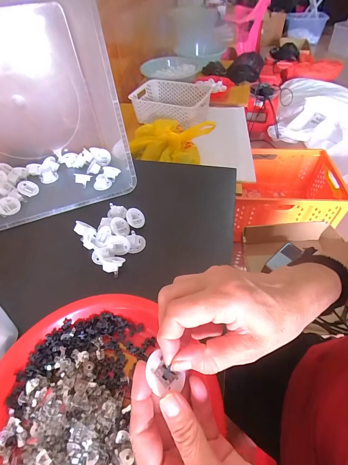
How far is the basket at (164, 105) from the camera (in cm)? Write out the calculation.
Endpoints: (128, 97), (209, 105)
Real span ≈ 34.5 cm
Apparent span = √((209 − 128)² + (105 − 97)²) = 81 px
Focal length ≈ 250 px
Depth = focal length × real span ÷ apparent span = 250 × 34.5 ÷ 81 = 106.5 cm
